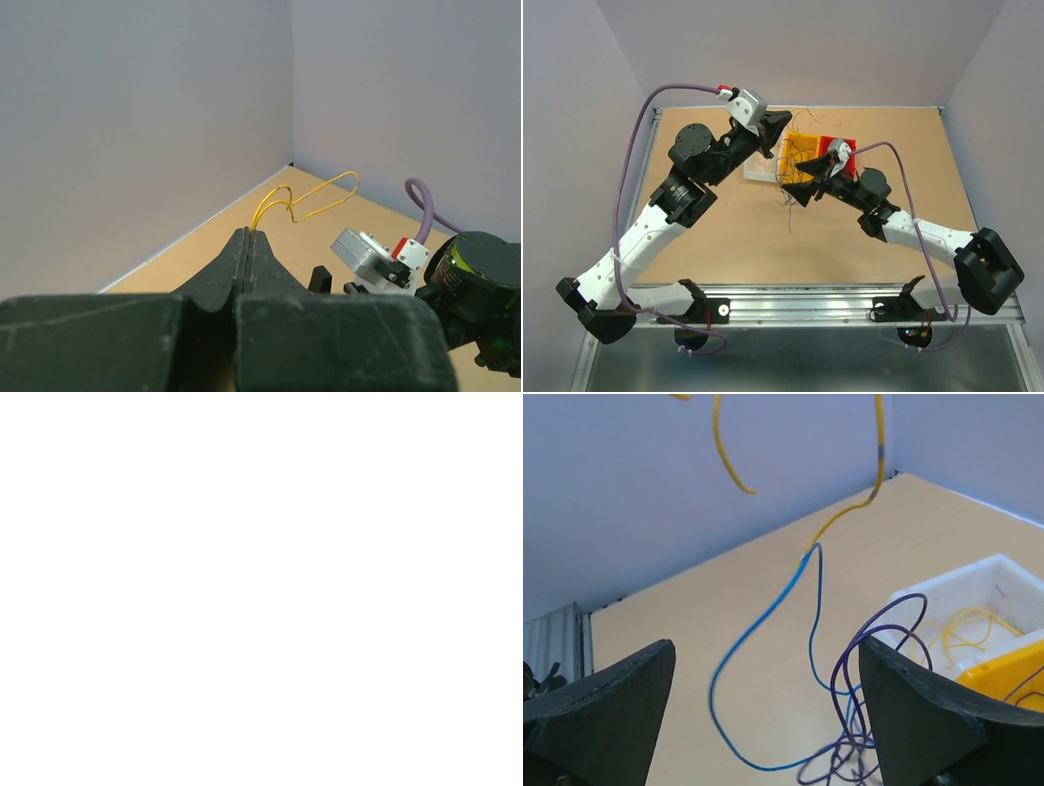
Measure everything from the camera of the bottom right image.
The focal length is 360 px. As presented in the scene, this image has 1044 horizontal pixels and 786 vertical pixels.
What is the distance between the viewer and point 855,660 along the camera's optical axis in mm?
448

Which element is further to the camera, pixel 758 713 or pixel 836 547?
pixel 836 547

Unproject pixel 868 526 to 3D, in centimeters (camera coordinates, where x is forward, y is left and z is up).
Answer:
(66.4, -15.6, 11.6)

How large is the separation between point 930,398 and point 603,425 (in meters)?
0.57

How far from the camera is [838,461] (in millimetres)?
757

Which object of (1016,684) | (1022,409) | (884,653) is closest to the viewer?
(884,653)

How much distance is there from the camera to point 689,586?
63.8cm

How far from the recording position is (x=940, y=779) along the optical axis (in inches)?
2.93

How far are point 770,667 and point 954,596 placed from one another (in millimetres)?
243

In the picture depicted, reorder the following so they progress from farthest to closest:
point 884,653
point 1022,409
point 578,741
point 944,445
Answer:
point 944,445, point 1022,409, point 884,653, point 578,741

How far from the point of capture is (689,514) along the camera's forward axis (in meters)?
0.68

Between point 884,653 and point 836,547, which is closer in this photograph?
point 884,653

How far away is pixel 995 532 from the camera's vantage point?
575mm

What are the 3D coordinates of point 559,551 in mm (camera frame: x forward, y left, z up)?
(618, 392, 67)

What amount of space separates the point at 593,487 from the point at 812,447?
1.336 feet

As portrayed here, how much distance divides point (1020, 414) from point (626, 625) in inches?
27.10

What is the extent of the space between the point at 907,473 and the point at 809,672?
1.788 feet

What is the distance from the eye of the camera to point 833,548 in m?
0.63

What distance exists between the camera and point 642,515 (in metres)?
0.65

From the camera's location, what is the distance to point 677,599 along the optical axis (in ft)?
2.04

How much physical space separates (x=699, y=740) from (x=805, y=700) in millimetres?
131

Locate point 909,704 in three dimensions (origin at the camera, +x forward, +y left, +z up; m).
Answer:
(0.093, -0.033, -0.029)
